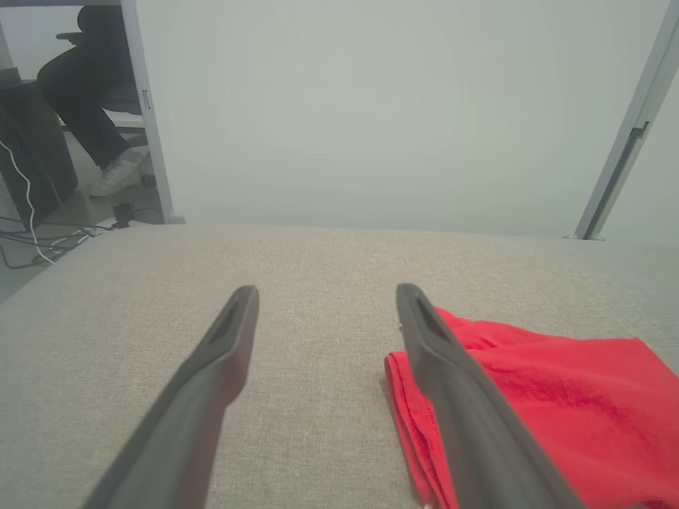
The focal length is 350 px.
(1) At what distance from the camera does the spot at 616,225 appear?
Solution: Approx. 847 mm
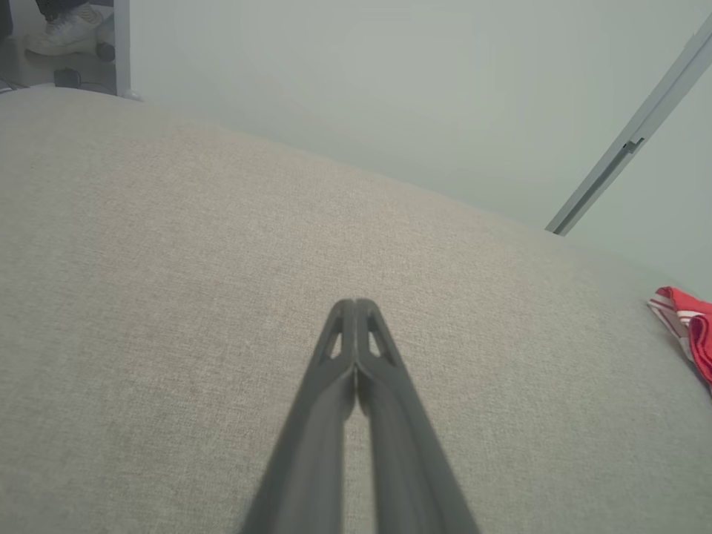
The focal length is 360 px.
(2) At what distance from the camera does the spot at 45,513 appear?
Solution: Approx. 146 mm
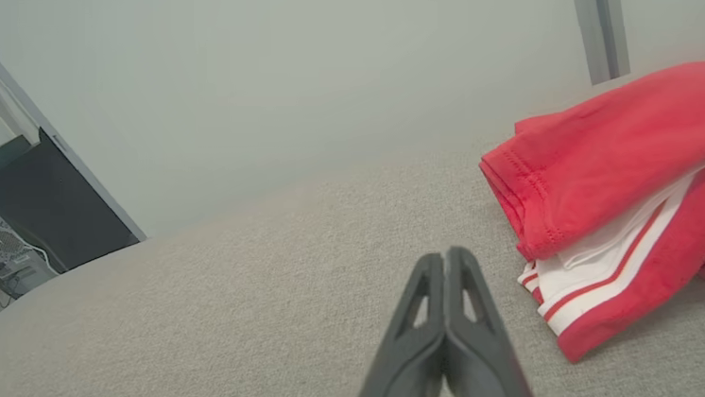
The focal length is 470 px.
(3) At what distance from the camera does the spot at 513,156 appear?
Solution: Approx. 292 mm
